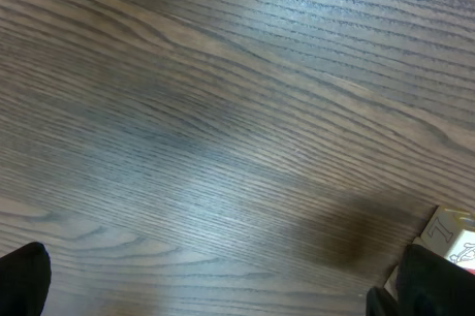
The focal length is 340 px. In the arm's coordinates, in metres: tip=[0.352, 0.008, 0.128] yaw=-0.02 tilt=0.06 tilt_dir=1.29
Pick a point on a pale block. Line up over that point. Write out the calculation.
Pale block: pixel (462, 239)
Where the gripper would land: (214, 114)
Error right in the image ≈ 0.170 m
Error up in the image ≈ -0.080 m
Image right, in the arm's axes = (cos(yaw), sin(yaw)) = (cos(-0.02), sin(-0.02)) = (1.000, -0.020)
Image up, in the arm's axes = (-sin(yaw), cos(yaw)) = (0.020, 1.000)
Move = error right × image right + error up × image up = 0.170 × (1.000, -0.020) + (-0.080) × (0.020, 1.000) = (0.168, -0.083) m
Target = tip + move = (0.352, 0.008) + (0.168, -0.083) = (0.520, -0.075) m
Distance to move = √(0.168² + (-0.083)²) = 0.187 m
Lined up before the move (within 0.02 m)? 0.187 ≥ 0.02, so no
